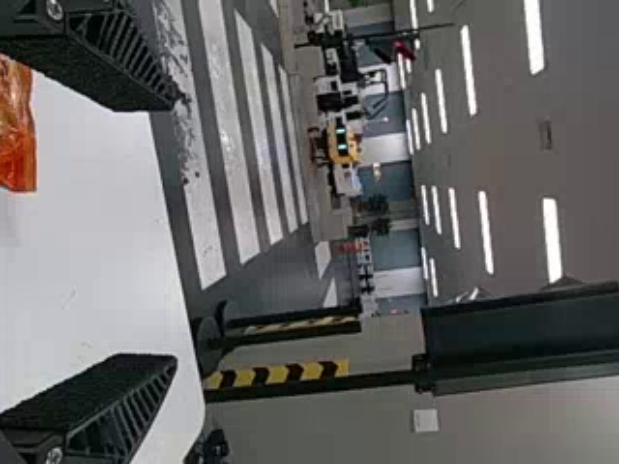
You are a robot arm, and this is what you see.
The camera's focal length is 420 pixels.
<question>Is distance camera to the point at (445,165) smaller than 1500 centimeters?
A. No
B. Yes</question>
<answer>B</answer>
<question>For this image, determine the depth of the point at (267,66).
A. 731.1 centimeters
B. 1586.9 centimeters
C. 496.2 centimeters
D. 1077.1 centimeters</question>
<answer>C</answer>
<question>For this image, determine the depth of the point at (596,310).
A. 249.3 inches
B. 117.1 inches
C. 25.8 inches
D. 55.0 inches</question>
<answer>D</answer>
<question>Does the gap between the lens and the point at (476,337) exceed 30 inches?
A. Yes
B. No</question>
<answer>A</answer>
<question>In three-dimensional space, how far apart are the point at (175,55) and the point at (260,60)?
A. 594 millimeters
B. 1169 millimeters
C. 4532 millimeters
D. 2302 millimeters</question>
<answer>D</answer>
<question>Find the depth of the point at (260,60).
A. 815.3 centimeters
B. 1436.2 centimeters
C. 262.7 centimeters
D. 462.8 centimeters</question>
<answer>D</answer>
